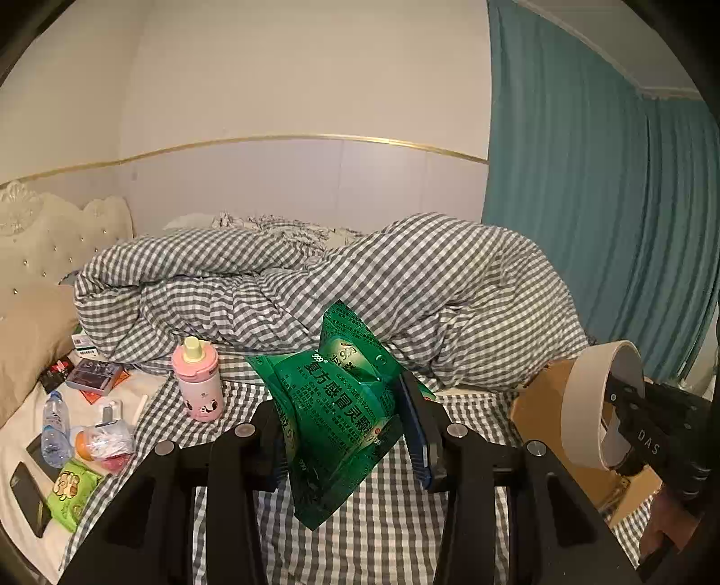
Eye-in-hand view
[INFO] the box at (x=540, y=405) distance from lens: 35.9 cm
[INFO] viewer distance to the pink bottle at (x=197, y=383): 39.0 cm
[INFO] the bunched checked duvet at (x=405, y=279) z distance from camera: 46.6 cm
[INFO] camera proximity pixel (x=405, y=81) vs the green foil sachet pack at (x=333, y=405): the green foil sachet pack at (x=333, y=405)
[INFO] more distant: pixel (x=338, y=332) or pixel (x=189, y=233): pixel (x=189, y=233)
